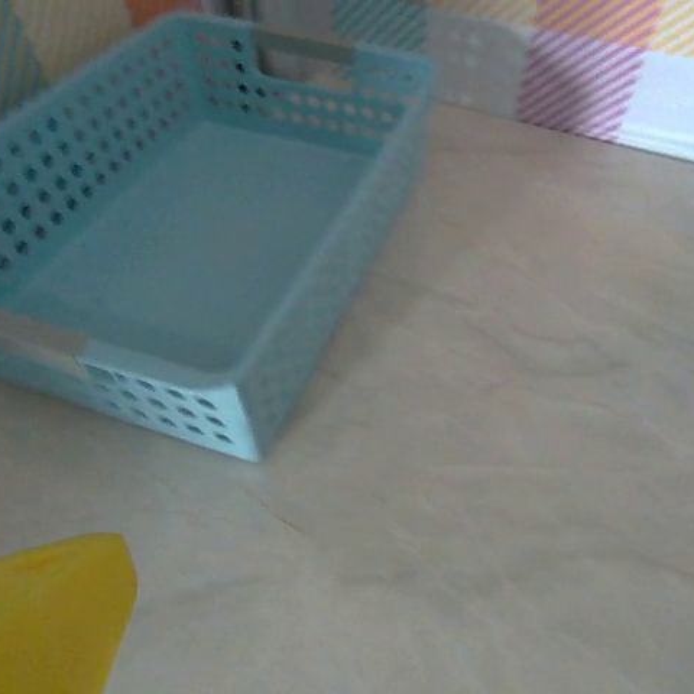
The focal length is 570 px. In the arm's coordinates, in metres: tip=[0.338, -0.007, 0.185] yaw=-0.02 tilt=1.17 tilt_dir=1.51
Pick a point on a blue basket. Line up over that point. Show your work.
Blue basket: pixel (331, 276)
Spot straight below the gripper: below the picture
Gap right in the picture ≈ -0.031 m
Gap up in the picture ≈ 0.173 m
Picture right, in the arm's axes = (cos(yaw), sin(yaw)) = (cos(-0.02), sin(-0.02)) = (1.000, -0.020)
Picture up, in the arm's axes = (-sin(yaw), cos(yaw)) = (0.020, 1.000)
Move = gap right · picture right + gap up · picture up = -0.031 · (1.000, -0.020) + 0.173 · (0.020, 1.000) = (-0.028, 0.174) m
Target = tip + move = (0.338, -0.007) + (-0.028, 0.174) = (0.310, 0.167) m
Length of the move = √((-0.028)² + 0.174²) = 0.176 m
Lined up to begin with (within 0.02 m)? 0.176 ≥ 0.02, so no
